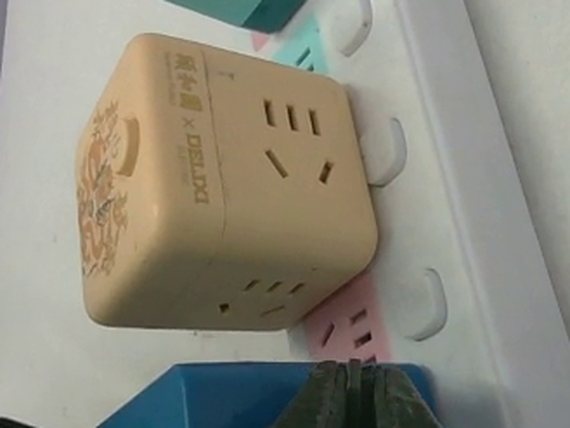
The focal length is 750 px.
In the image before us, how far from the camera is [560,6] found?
190 millimetres

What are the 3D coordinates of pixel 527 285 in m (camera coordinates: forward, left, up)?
(0.156, -0.052, -0.015)

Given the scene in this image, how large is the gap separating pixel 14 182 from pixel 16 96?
0.272ft

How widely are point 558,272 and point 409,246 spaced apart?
4.2 centimetres

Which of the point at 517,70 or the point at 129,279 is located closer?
the point at 129,279

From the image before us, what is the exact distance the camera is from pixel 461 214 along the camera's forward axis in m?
0.155

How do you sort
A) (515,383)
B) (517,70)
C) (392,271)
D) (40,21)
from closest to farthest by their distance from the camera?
(515,383) → (392,271) → (517,70) → (40,21)

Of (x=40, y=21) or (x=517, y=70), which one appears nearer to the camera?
(x=517, y=70)

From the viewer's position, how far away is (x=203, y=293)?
0.180 meters

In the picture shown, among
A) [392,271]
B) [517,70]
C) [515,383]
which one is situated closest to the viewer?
[515,383]

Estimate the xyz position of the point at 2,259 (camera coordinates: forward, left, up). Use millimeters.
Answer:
(687, 243, -41)

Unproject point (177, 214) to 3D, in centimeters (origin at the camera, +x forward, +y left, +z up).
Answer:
(16.0, 2.2, 0.0)

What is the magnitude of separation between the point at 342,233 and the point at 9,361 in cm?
52.3

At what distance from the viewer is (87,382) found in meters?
0.463

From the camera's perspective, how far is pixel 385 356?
16.4cm

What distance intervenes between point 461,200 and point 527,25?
0.069m

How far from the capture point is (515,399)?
0.143 meters

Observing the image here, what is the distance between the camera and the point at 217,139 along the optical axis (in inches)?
6.81

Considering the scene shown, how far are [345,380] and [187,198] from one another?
0.055m

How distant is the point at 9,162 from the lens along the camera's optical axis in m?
0.697

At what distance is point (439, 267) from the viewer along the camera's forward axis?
0.156 m

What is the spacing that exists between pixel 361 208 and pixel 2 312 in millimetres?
561

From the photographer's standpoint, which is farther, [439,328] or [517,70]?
[517,70]
